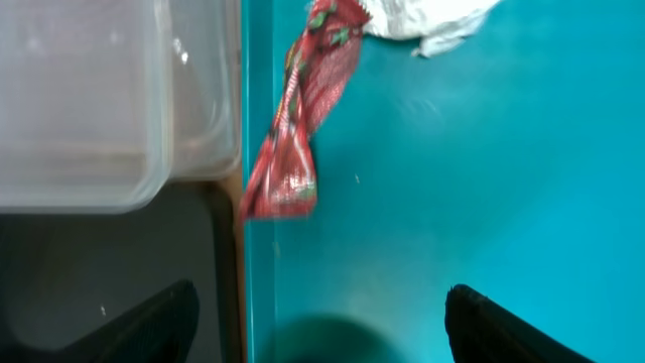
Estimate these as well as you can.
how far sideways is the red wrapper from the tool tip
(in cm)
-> Right 0.1 centimetres
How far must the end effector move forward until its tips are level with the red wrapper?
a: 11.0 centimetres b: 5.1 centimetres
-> a: 11.0 centimetres
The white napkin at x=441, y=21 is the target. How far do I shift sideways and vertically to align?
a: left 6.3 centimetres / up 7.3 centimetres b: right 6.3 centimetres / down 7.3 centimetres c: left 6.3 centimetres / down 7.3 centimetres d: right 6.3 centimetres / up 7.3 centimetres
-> d: right 6.3 centimetres / up 7.3 centimetres
